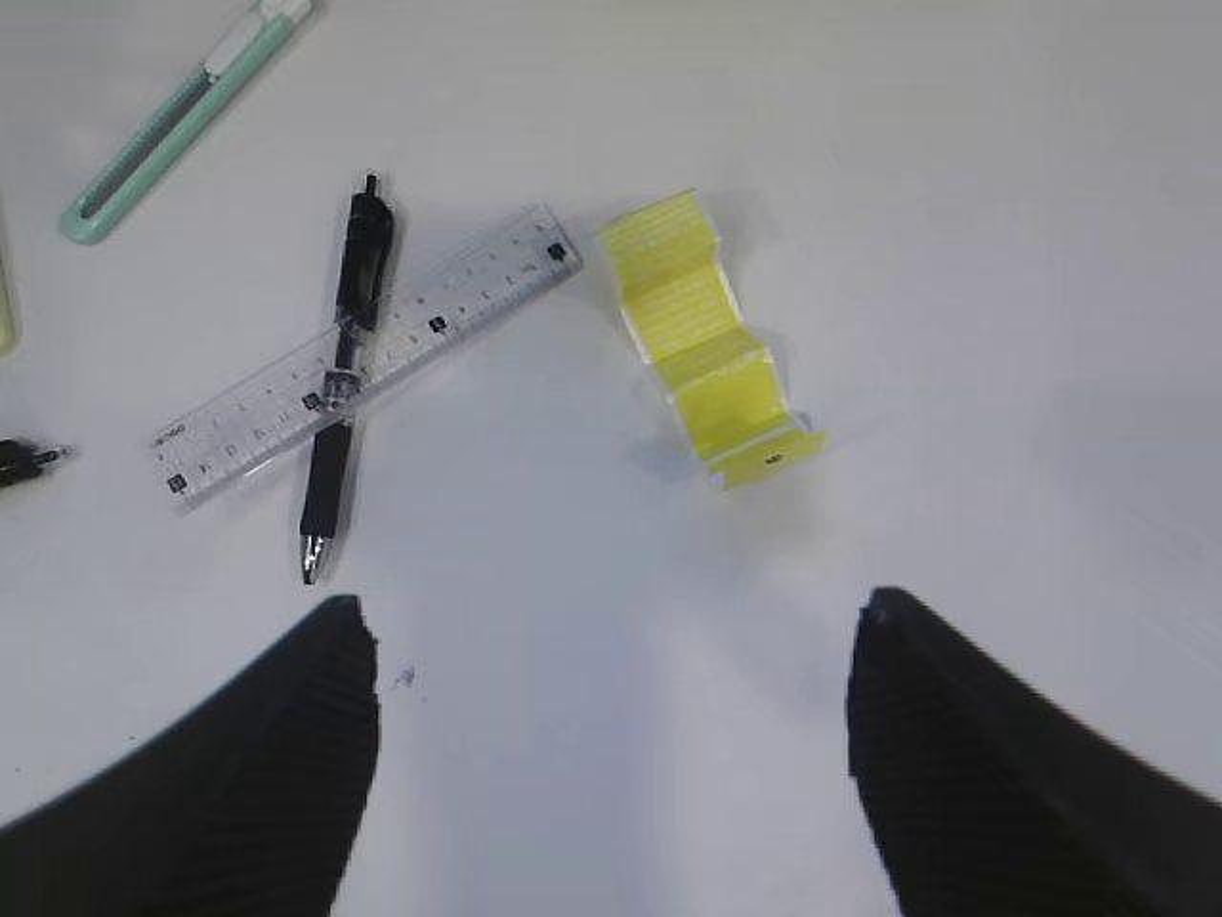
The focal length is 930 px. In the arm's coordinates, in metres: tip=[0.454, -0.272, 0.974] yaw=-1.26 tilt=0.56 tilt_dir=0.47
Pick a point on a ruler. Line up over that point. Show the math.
Ruler: pixel (440, 318)
Going straight down, the gripper lands at: (652, 573)
Gap right in the image ≈ -0.074 m
Gap up in the image ≈ 0.089 m
Image right, in the arm's axes = (cos(yaw), sin(yaw)) = (cos(-1.26), sin(-1.26)) = (0.306, -0.952)
Image up, in the arm's axes = (-sin(yaw), cos(yaw)) = (0.952, 0.306)
Move = gap right * image right + gap up * image up = -0.074 * (0.306, -0.952) + 0.089 * (0.952, 0.306) = (0.062, 0.098) m
Target = tip + move = (0.454, -0.272) + (0.062, 0.098) = (0.516, -0.174) m
Distance to move = sqrt(0.062^2 + 0.098^2) = 0.116 m
Lined up before moving (within 0.02 m)? 0.116 >= 0.02, so no
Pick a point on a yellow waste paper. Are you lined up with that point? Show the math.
Yellow waste paper: pixel (709, 354)
Going straight down, the gripper lands at: (652, 573)
Gap right in the image ≈ 0.020 m
Gap up in the image ≈ 0.073 m
Image right, in the arm's axes = (cos(yaw), sin(yaw)) = (cos(-1.26), sin(-1.26)) = (0.306, -0.952)
Image up, in the arm's axes = (-sin(yaw), cos(yaw)) = (0.952, 0.306)
Move = gap right * image right + gap up * image up = 0.020 * (0.306, -0.952) + 0.073 * (0.952, 0.306) = (0.076, 0.003) m
Target = tip + move = (0.454, -0.272) + (0.076, 0.003) = (0.530, -0.269) m
Distance to move = sqrt(0.076^2 + 0.003^2) = 0.076 m
Lined up (within 0.02 m)? 0.076 >= 0.02, so no
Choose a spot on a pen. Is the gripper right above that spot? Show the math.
Pen: pixel (340, 383)
Going straight down, the gripper lands at: (652, 573)
Gap right in the image ≈ -0.107 m
Gap up in the image ≈ 0.066 m
Image right, in the arm's axes = (cos(yaw), sin(yaw)) = (cos(-1.26), sin(-1.26)) = (0.306, -0.952)
Image up, in the arm's axes = (-sin(yaw), cos(yaw)) = (0.952, 0.306)
Move = gap right * image right + gap up * image up = -0.107 * (0.306, -0.952) + 0.066 * (0.952, 0.306) = (0.030, 0.122) m
Target = tip + move = (0.454, -0.272) + (0.030, 0.122) = (0.484, -0.150) m
Distance to move = sqrt(0.030^2 + 0.122^2) = 0.126 m
Lined up (within 0.02 m)? 0.126 >= 0.02, so no
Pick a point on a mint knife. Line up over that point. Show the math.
Mint knife: pixel (172, 125)
Going straight down, the gripper lands at: (652, 573)
Gap right in the image ≈ -0.180 m
Gap up in the image ≈ 0.169 m
Image right, in the arm's axes = (cos(yaw), sin(yaw)) = (cos(-1.26), sin(-1.26)) = (0.306, -0.952)
Image up, in the arm's axes = (-sin(yaw), cos(yaw)) = (0.952, 0.306)
Move = gap right * image right + gap up * image up = -0.180 * (0.306, -0.952) + 0.169 * (0.952, 0.306) = (0.106, 0.223) m
Target = tip + move = (0.454, -0.272) + (0.106, 0.223) = (0.560, -0.049) m
Distance to move = sqrt(0.106^2 + 0.223^2) = 0.247 m
Lined up before moving (within 0.02 m)? 0.247 >= 0.02, so no
